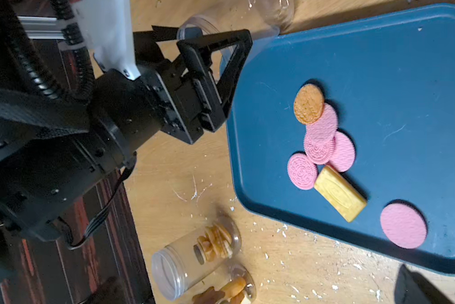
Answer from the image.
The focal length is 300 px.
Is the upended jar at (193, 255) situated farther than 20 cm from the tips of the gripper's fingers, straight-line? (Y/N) Y
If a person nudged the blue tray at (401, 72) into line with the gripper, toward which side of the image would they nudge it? left
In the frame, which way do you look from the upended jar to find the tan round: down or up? up
